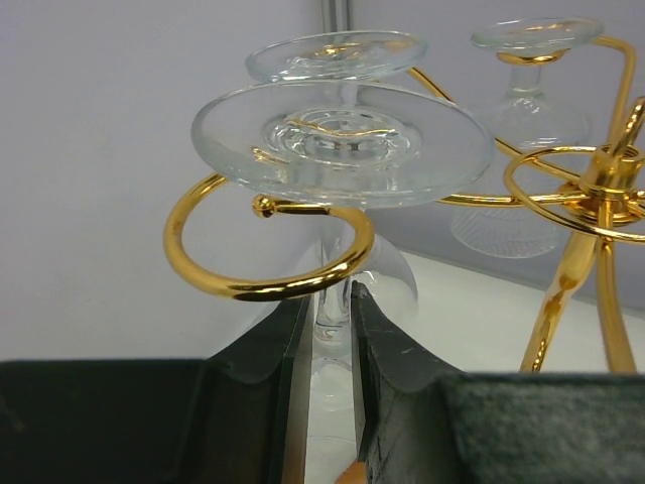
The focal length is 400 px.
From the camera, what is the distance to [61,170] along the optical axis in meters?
0.284

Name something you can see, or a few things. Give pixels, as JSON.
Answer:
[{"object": "wine glass rack", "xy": [605, 176]}]

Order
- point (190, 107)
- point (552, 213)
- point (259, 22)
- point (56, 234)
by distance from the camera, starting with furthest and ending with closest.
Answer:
point (259, 22)
point (190, 107)
point (56, 234)
point (552, 213)

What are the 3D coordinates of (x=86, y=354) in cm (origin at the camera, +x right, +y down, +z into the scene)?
(-20.8, 9.6, 33.6)

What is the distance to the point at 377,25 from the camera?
49.9 cm

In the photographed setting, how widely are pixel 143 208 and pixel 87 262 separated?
0.214ft

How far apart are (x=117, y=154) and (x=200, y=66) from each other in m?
0.117

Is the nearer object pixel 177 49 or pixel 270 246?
pixel 177 49

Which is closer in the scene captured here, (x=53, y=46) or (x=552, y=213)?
(x=552, y=213)

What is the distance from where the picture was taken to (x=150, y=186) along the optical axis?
0.351 meters

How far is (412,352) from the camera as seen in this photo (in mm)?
82

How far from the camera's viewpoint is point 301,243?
0.599m

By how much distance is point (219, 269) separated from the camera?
1.494 feet

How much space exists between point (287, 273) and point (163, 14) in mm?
359

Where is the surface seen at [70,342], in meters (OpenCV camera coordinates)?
(-0.212, 0.082, 0.321)

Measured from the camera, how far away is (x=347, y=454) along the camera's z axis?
365 millimetres

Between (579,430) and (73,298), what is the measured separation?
36.4 centimetres

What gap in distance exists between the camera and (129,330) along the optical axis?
36.9 cm
